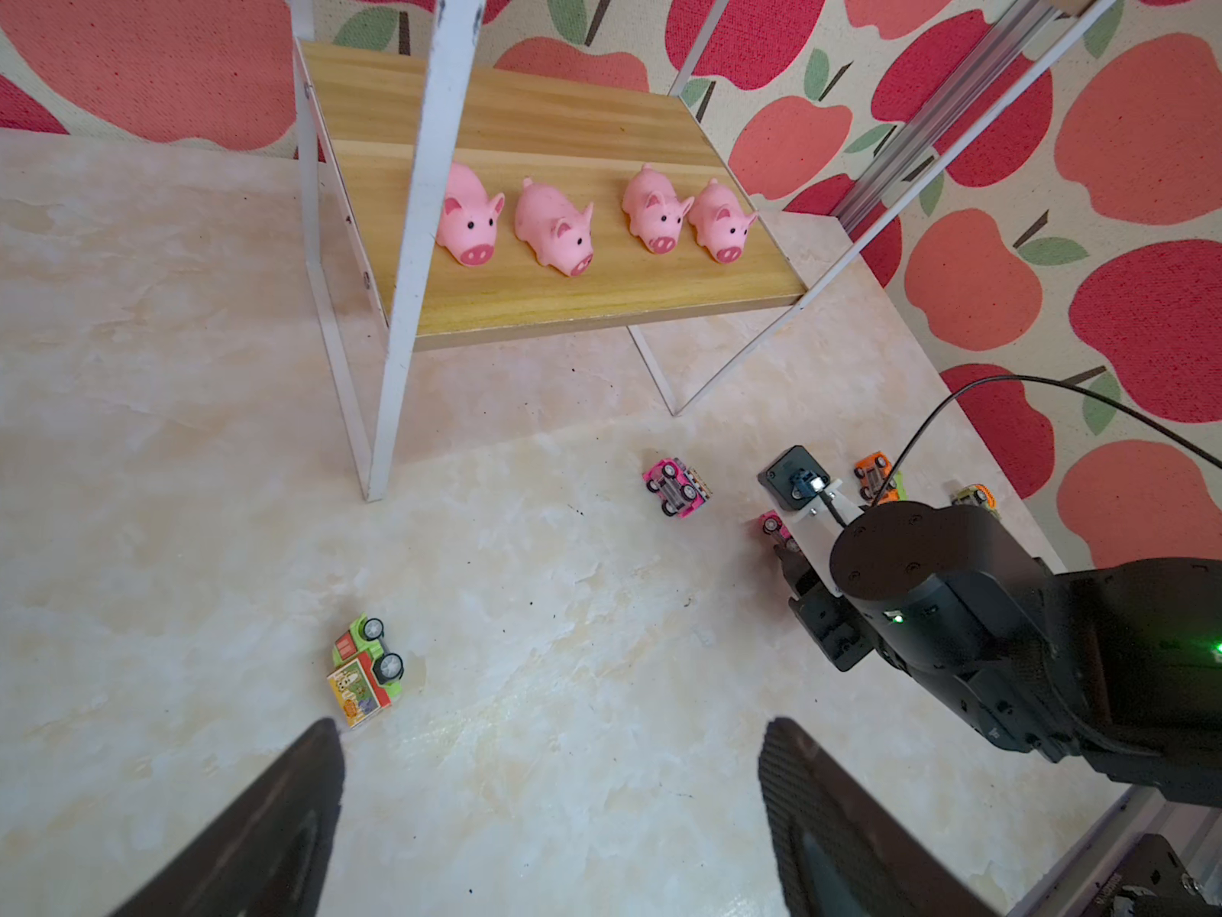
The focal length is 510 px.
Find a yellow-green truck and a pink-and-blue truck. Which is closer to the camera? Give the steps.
Yellow-green truck: at (366, 672), depth ≈ 28.1 cm
Pink-and-blue truck: at (677, 487), depth ≈ 42.3 cm
Comparison: 28.1 < 42.3
Closer to the camera: yellow-green truck
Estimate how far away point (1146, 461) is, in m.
0.577
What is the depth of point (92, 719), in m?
0.255
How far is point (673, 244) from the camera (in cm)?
31.3
